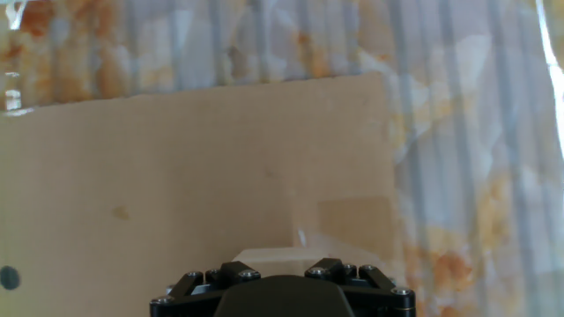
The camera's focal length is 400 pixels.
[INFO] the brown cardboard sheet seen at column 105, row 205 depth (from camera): 35.9 cm.
